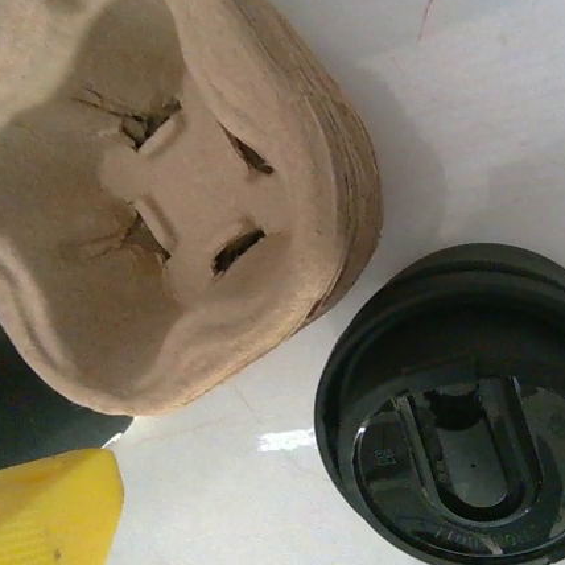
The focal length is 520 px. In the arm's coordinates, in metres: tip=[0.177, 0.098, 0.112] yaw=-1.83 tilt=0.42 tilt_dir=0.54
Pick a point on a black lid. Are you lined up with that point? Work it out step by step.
Black lid: at (485, 409)
Where the gripper would land: (399, 407)
Error right in the picture ≈ 0.021 m
Error up in the picture ≈ 0.000 m
Picture right, in the arm's axes = (cos(yaw), sin(yaw)) = (cos(-1.83), sin(-1.83)) = (-0.256, -0.967)
Picture up, in the arm's axes = (-sin(yaw), cos(yaw)) = (0.967, -0.256)
Move = error right * picture right + error up * picture up = 0.021 * (-0.256, -0.967) + 0.000 * (0.967, -0.256) = (-0.005, -0.020) m
Goal = tip + move = (0.177, 0.098) + (-0.005, -0.020) = (0.172, 0.078) m
Length of the move = sqrt((-0.005)^2 + (-0.020)^2) = 0.021 m
Lined up (within 0.02 m)? 0.021 >= 0.02, so no
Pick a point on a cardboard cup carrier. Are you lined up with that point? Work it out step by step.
Cardboard cup carrier: at (128, 198)
Where the gripper would land: (399, 407)
Error right in the picture ≈ -0.097 m
Error up in the picture ≈ 0.049 m
Picture right, in the arm's axes = (cos(yaw), sin(yaw)) = (cos(-1.83), sin(-1.83)) = (-0.256, -0.967)
Picture up, in the arm's axes = (-sin(yaw), cos(yaw)) = (0.967, -0.256)
Move = error right * picture right + error up * picture up = -0.097 * (-0.256, -0.967) + 0.049 * (0.967, -0.256) = (0.072, 0.081) m
Goal = tip + move = (0.177, 0.098) + (0.072, 0.081) = (0.249, 0.179) m
Length of the move = sqrt(0.072^2 + 0.081^2) = 0.108 m
Lined up (within 0.02 m)? 0.108 >= 0.02, so no
